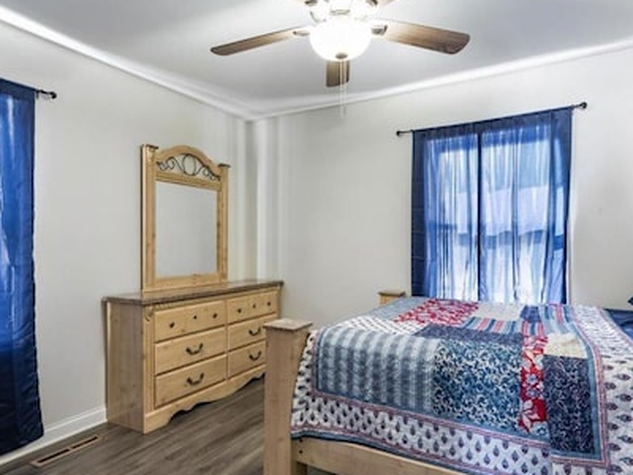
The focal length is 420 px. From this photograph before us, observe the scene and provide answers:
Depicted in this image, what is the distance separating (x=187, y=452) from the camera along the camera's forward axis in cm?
253

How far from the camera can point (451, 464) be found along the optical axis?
167cm

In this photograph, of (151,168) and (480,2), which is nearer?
(480,2)

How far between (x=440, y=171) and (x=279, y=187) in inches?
64.9

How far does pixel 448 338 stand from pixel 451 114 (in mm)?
2115

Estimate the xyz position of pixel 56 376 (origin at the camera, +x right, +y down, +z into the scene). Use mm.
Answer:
(-1675, 893, 2705)

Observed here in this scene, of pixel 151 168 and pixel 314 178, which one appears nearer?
pixel 151 168

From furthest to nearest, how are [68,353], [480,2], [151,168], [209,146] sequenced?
[209,146] > [151,168] > [68,353] > [480,2]

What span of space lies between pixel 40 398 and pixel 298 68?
9.29ft

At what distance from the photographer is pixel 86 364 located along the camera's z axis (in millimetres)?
2877

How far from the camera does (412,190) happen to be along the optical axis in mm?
3497

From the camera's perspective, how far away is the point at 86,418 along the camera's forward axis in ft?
9.31

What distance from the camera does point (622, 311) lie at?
2644 millimetres

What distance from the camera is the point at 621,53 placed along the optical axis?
110 inches

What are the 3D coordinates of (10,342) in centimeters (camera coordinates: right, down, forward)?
(-176, 61, 243)

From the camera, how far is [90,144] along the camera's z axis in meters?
2.96

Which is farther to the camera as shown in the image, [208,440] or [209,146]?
[209,146]

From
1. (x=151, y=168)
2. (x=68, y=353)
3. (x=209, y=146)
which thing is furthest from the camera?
(x=209, y=146)

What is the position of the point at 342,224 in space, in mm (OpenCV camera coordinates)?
(249, -125, 3906)

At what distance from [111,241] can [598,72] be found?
3.64 m

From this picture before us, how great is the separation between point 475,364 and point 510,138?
203 cm

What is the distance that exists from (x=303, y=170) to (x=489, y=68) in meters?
1.85

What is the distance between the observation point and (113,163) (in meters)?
3.09
